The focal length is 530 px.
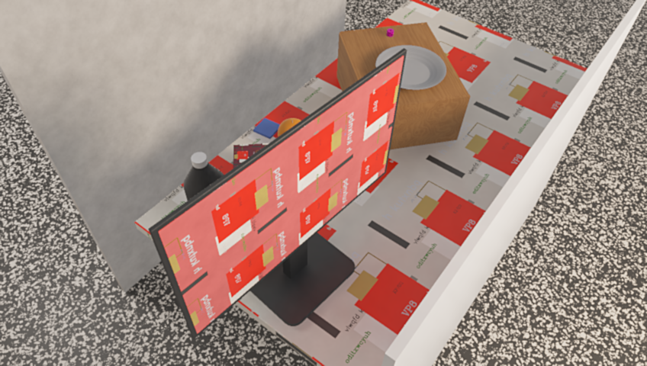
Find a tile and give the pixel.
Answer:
[266,128]

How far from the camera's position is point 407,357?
95.1 centimetres

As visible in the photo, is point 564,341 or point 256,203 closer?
point 256,203

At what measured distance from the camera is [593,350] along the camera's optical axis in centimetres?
187.4

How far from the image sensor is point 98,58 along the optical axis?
1375mm

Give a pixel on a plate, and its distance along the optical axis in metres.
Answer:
(417,66), 1.476 metres

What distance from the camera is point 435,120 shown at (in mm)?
1448

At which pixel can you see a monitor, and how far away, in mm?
(281, 210), 978 mm

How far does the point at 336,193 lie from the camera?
1123 mm

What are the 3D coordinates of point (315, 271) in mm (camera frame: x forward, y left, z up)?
(1234, 19, -206)

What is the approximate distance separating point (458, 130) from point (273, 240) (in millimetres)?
725

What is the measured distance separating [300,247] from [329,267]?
115mm

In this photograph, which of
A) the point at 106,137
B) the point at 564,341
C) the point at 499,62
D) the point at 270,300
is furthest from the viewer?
the point at 564,341

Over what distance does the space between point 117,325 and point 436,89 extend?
1368mm

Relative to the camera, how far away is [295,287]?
3.959 feet

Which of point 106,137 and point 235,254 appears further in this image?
point 106,137

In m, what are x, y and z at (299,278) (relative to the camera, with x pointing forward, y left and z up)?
(1.222, 0.055, -0.220)

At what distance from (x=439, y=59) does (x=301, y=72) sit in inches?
34.32

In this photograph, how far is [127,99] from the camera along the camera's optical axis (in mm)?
1522

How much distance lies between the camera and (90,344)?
1.848 metres
